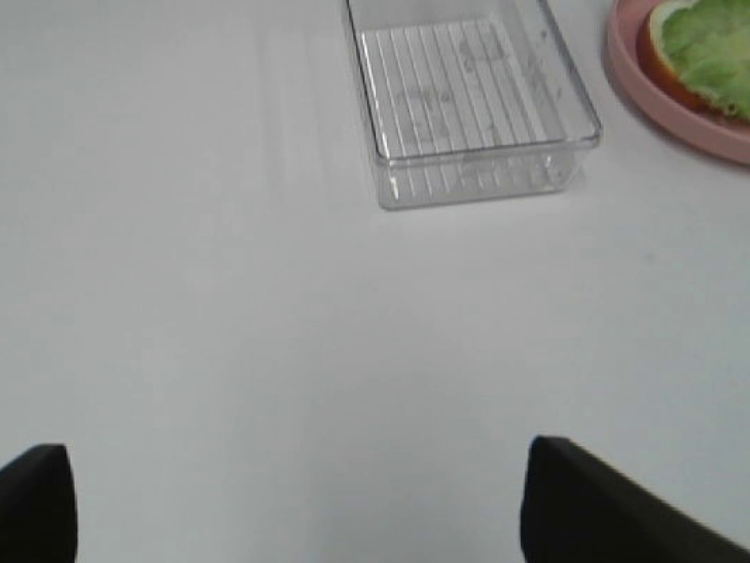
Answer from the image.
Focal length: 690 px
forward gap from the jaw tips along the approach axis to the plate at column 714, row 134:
34.6 centimeters
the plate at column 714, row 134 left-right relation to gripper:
Right
